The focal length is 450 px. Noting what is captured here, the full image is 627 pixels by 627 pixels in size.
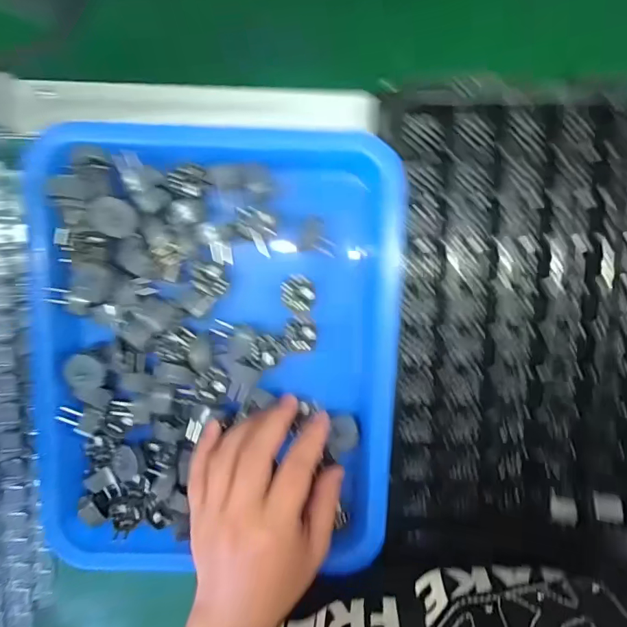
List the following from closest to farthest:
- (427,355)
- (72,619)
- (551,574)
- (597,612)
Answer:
(597,612)
(551,574)
(427,355)
(72,619)

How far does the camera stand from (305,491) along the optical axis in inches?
12.10

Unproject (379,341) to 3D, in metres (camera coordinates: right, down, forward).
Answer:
(0.049, 0.020, 0.330)

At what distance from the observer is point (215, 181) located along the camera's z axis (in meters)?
0.323

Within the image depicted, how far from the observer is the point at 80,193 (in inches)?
11.96

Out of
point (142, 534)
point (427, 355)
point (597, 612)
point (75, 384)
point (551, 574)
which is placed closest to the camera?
point (597, 612)

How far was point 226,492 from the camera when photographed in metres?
0.306

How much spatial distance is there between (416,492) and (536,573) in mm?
98

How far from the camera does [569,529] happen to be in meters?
0.352

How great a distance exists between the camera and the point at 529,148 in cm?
32.4

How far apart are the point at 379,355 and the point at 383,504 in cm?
11.6

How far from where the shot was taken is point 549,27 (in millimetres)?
373

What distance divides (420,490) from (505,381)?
112 mm

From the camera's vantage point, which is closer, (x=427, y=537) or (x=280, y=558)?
(x=280, y=558)

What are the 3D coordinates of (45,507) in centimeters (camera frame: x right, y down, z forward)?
(-20.7, 15.0, 34.6)

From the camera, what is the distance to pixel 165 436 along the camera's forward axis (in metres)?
0.347

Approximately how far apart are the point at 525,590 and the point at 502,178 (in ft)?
0.893

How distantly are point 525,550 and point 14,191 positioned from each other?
455 mm

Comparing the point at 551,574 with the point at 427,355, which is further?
the point at 427,355

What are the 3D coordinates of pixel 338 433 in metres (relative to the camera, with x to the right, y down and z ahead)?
(0.020, 0.094, 0.351)

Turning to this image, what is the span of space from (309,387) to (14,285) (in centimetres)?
22.0

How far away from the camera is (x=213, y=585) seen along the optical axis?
311 millimetres

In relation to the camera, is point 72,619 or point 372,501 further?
point 72,619
